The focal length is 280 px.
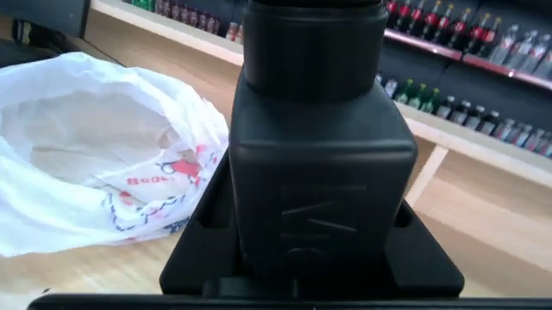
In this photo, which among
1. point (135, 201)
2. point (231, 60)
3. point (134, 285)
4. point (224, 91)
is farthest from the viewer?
point (224, 91)

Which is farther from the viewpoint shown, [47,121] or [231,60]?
[231,60]

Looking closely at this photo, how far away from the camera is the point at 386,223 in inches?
2.53

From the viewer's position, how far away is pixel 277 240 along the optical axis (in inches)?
2.61

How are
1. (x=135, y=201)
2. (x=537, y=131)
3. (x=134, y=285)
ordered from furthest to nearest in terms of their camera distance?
(x=537, y=131) > (x=135, y=201) > (x=134, y=285)

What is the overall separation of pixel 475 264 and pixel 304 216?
52.1 centimetres

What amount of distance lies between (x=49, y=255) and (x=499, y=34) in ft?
6.933

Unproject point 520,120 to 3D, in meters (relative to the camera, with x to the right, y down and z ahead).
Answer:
(1.467, -0.206, 1.666)

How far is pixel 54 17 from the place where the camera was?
21.91 inches

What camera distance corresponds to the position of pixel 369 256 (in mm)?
70

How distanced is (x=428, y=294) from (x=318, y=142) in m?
0.045

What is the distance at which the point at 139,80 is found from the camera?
0.427 meters

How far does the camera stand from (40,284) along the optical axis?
0.236m

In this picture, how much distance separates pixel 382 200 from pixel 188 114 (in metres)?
0.444

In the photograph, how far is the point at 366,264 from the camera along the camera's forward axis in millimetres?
72

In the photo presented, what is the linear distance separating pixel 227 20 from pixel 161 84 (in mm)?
1837

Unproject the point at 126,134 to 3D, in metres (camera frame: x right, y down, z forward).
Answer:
(-0.252, -0.035, 0.479)

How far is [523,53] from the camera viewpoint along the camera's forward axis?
1.544 meters

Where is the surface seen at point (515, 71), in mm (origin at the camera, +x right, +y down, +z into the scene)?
(1359, -472, 1576)

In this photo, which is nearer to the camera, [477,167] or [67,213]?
[67,213]

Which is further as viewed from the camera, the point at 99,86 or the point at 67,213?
the point at 99,86

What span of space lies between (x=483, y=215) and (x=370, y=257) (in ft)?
1.872

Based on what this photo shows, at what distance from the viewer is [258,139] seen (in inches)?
2.15
